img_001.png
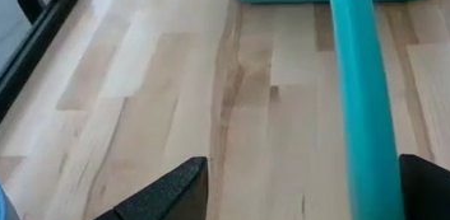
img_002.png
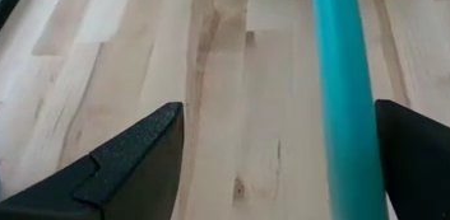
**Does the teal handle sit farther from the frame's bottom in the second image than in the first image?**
yes

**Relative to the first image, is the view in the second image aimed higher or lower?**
lower

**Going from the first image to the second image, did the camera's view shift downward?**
yes

